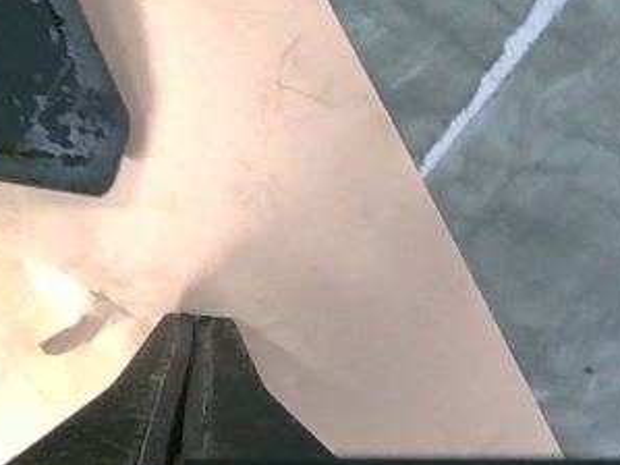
**What's the length of the vector from point 598,416 to point 421,48? [m]**
approx. 0.076m

**What's the length of the vector from point 239,158 to point 249,123? [m]**
approx. 0.006m

**What's the length of the vector from point 79,347 to point 287,146? [m]**
approx. 0.050m

**Camera distance of point 79,347? [m]**
approx. 0.152m

